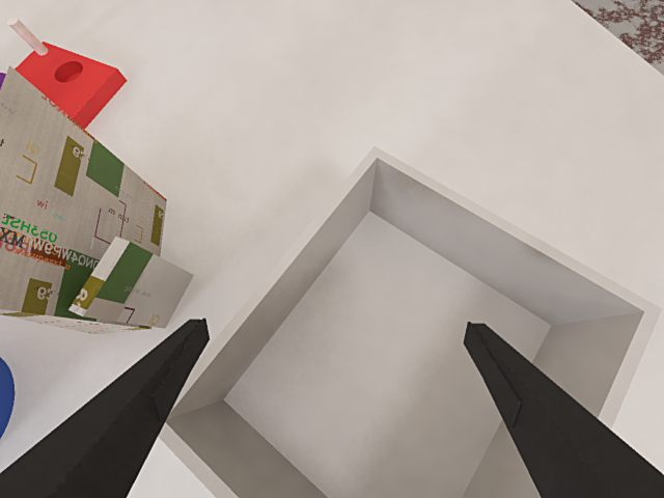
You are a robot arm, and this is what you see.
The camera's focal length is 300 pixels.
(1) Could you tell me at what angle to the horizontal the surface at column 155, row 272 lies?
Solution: 90°
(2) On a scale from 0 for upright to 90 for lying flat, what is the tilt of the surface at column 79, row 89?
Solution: 90°
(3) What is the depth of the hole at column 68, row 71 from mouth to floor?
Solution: 1.0 centimetres
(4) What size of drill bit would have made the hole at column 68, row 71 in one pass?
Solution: 2.2 centimetres
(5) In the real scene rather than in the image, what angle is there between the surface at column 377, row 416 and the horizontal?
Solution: 0°
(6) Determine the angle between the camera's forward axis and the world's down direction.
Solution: 20°
